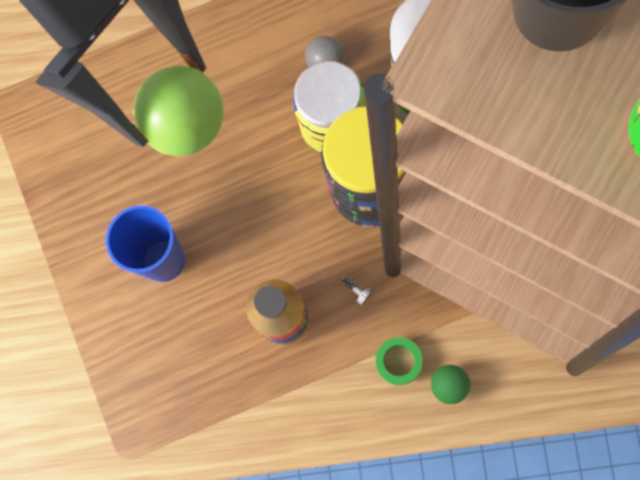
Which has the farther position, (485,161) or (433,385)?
(433,385)

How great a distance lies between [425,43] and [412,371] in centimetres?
53.6

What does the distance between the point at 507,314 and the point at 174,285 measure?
0.351 metres

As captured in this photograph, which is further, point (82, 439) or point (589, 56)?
point (82, 439)

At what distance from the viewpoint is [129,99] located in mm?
1199

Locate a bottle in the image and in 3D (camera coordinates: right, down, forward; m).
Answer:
(278, 312), at (-0.039, 0.068, 1.015)

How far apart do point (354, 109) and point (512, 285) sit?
0.222m

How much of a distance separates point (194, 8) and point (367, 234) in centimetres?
32.8

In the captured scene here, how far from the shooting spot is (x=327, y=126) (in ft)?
3.520

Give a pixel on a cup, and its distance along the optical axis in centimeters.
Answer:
(145, 244), 114.2 centimeters

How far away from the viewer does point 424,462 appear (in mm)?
1965

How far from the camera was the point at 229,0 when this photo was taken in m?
1.215

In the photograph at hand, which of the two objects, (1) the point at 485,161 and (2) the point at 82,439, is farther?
(2) the point at 82,439

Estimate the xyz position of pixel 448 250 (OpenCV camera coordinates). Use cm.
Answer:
(11.8, 1.0, 98.9)

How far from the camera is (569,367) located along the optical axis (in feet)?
3.527

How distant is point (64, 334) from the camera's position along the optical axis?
1.149 meters

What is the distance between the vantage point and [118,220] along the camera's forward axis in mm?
1060

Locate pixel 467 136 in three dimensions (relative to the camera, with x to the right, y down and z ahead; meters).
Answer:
(0.083, -0.058, 0.606)

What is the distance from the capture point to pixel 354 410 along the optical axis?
43.57 inches
